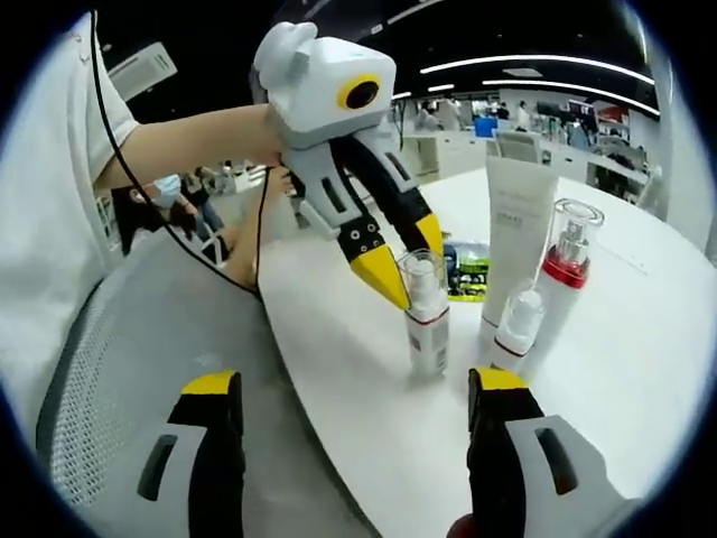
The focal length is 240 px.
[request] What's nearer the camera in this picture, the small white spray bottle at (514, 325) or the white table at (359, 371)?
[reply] small white spray bottle
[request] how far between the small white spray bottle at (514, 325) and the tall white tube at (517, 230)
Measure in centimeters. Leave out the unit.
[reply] 7.5
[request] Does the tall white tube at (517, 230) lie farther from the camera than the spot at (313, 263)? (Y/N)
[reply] N
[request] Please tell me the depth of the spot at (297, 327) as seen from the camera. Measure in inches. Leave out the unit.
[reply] 12.4
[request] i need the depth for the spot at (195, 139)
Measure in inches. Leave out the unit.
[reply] 6.4
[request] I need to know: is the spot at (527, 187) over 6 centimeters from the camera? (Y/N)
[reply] Y
